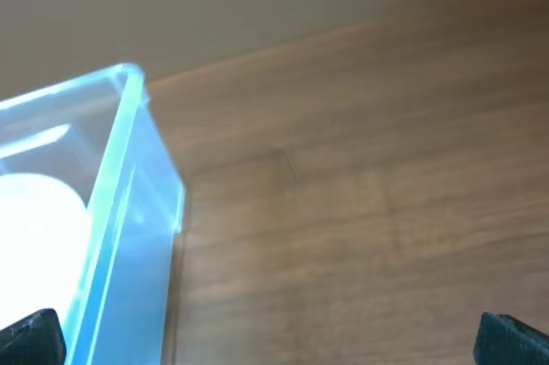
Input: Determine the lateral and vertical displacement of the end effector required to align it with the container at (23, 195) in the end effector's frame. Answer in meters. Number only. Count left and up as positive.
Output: (+0.23, -0.11)
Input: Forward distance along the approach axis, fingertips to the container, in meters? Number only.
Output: 0.27
